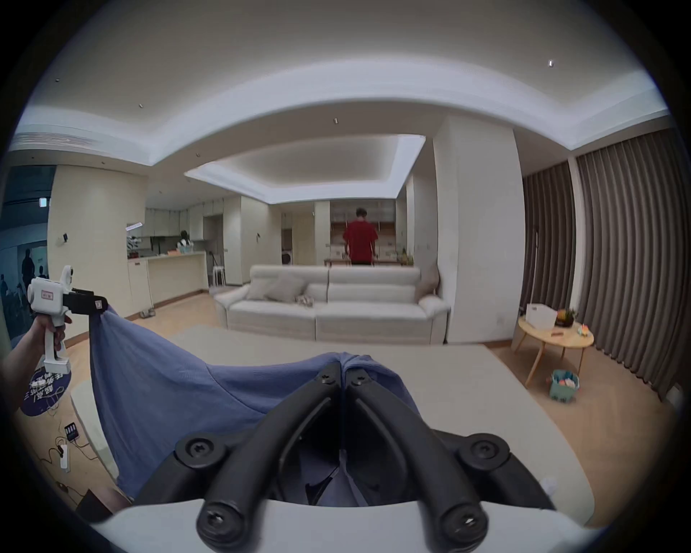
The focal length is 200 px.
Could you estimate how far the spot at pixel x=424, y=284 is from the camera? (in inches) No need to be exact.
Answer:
85 in
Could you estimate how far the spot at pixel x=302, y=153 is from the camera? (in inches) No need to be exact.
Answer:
123 in
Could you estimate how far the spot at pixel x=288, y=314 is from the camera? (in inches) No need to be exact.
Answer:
80 in
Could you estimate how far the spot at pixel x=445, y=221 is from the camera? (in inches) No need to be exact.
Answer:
75 in
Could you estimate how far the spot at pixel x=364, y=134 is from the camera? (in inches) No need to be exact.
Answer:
80 in
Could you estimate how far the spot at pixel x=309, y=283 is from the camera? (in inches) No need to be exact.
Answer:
101 in
